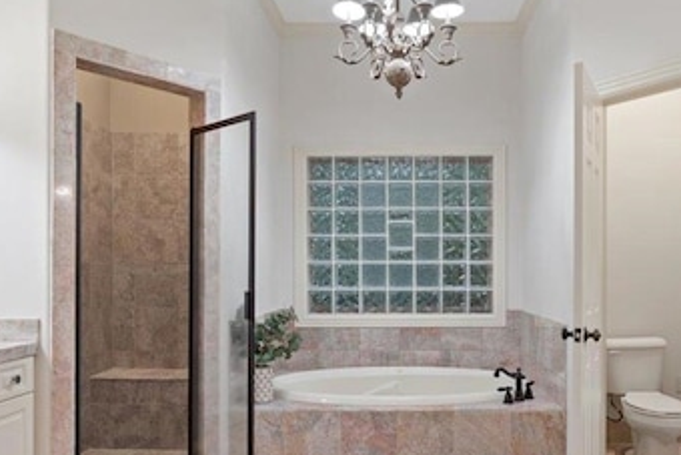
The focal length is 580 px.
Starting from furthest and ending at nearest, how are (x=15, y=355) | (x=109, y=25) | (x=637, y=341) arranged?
(x=637, y=341), (x=109, y=25), (x=15, y=355)

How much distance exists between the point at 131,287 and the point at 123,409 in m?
0.85

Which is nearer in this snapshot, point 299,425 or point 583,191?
point 583,191

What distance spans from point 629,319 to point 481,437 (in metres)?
1.61

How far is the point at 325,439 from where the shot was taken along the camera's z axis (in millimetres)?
3073

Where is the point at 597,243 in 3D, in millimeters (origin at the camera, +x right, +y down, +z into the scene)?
(1233, 77, 2655)

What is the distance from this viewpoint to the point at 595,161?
2.64 m

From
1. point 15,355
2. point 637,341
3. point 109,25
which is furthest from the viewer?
point 637,341

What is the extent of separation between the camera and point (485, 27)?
14.0 ft

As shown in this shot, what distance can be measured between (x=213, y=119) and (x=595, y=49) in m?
1.95

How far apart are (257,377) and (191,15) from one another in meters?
1.93

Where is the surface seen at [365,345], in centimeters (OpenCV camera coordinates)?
(20, 87, 419)

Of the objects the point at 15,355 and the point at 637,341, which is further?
the point at 637,341

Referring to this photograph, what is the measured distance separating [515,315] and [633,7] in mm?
2206

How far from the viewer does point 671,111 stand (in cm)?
391

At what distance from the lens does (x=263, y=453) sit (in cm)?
312

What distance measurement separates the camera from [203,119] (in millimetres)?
3135

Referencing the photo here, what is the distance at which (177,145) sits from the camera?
4282 millimetres

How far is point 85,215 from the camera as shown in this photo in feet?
13.5

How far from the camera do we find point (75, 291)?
2.62 m

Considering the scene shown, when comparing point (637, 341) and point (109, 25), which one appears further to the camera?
point (637, 341)

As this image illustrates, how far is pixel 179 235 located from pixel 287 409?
4.93 feet

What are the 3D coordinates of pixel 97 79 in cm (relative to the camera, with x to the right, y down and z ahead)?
(-166, -101, 437)
